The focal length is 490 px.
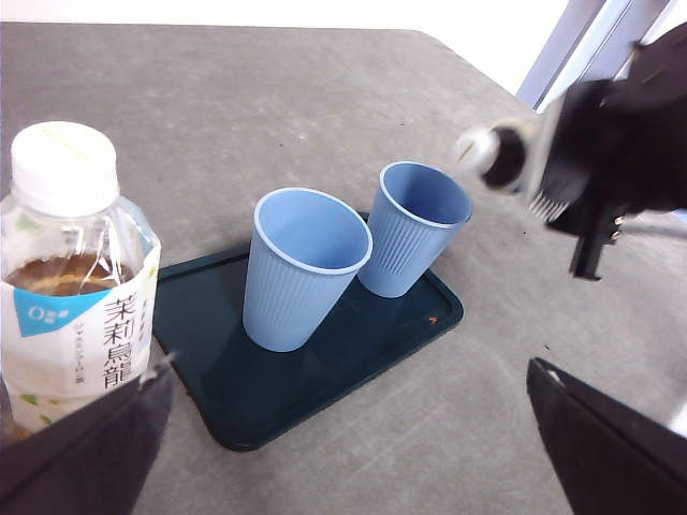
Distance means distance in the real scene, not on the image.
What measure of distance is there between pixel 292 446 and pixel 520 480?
0.591 ft

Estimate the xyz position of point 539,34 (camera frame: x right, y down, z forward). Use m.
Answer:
(0.575, -0.687, 1.504)

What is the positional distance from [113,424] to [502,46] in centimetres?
152.9

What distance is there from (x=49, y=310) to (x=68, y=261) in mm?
17

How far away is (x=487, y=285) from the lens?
0.532 meters

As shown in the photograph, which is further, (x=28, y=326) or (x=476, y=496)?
(x=476, y=496)

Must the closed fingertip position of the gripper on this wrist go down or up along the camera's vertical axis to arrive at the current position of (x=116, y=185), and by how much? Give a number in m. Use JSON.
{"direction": "up", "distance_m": 0.055}

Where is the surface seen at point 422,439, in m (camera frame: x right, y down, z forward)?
(0.054, 0.139, 0.374)

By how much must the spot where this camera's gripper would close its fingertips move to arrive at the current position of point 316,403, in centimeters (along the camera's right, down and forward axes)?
(-2.7, 7.7, 23.5)

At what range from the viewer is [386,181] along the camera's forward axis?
418 millimetres

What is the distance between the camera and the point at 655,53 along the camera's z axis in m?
0.271

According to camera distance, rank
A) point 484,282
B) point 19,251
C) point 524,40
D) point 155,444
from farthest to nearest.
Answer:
point 524,40 → point 484,282 → point 19,251 → point 155,444

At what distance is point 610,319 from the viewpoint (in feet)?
1.850

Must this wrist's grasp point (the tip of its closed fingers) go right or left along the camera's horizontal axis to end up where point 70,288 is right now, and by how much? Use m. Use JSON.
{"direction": "left", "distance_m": 0.097}

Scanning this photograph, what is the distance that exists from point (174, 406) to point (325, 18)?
2.573 feet

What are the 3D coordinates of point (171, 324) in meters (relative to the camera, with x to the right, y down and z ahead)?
(-0.136, 0.050, 0.366)

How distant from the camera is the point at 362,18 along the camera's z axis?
95.5 centimetres

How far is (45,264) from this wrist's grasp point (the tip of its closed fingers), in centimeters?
11.6

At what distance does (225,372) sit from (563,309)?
38.2cm

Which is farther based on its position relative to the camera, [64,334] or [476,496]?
[476,496]

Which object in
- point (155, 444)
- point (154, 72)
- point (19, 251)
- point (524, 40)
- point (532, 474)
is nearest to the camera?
point (155, 444)

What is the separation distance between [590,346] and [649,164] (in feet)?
0.992

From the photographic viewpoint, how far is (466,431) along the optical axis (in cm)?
39.2

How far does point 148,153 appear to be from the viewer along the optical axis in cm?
49.7

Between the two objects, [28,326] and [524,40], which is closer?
[28,326]

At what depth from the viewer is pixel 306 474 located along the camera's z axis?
0.326 meters

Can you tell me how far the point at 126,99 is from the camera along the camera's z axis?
54.7 cm
